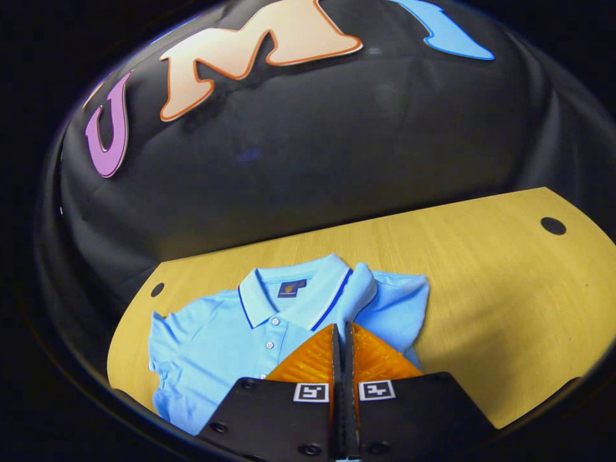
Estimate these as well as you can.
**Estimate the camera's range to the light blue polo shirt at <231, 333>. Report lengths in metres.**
0.231

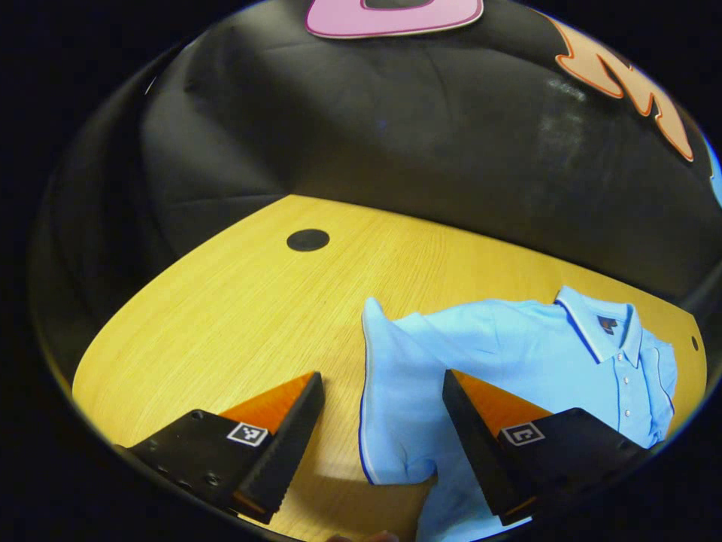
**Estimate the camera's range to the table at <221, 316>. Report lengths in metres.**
0.173

